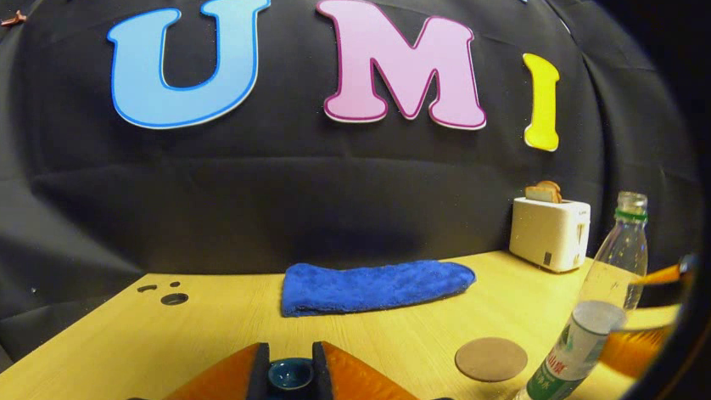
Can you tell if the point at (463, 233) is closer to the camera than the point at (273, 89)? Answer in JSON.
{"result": false}
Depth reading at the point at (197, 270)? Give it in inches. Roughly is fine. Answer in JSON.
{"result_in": 20}
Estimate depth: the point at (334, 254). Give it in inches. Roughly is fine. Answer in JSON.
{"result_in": 22}
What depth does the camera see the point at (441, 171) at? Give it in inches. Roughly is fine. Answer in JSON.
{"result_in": 21}
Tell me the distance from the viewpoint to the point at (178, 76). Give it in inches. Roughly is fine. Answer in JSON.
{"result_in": 14}
